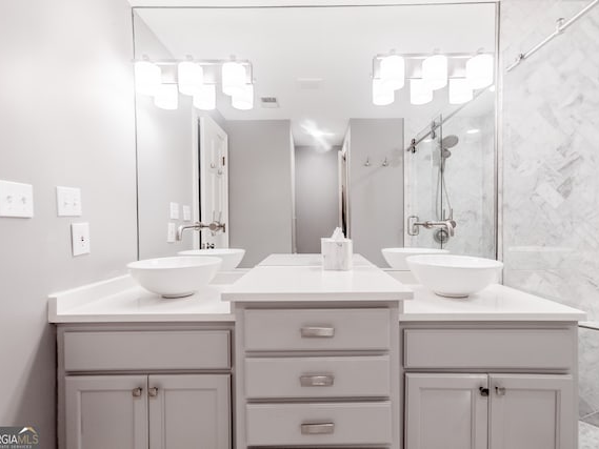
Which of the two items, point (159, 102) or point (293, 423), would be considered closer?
point (293, 423)

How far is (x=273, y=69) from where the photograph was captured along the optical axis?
5.45 ft

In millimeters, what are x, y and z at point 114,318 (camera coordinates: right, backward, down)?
(-659, -1108, 334)

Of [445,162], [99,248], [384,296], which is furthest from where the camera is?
[445,162]

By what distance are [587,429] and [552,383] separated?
995mm

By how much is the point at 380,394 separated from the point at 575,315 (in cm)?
72

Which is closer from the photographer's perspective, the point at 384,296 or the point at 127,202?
the point at 384,296

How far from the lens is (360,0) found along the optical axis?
1.54 meters

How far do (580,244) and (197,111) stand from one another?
2.39m

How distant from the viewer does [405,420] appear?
3.50 feet

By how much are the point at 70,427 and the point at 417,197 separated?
1769mm

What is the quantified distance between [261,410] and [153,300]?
0.65m

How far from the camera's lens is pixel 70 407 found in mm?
1109

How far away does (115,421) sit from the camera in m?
1.11

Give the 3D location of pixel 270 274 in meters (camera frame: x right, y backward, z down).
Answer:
(-0.12, -1.31, 0.22)

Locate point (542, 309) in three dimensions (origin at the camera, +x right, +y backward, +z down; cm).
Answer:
(88, -107, 31)

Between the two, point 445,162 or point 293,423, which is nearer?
point 293,423

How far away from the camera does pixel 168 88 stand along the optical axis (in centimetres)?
170

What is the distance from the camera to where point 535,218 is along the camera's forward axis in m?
1.66

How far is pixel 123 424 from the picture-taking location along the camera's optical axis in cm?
111

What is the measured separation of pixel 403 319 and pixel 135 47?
1869 millimetres

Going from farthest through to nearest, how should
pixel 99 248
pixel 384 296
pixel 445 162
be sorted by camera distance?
pixel 445 162 → pixel 99 248 → pixel 384 296

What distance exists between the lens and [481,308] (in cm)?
111
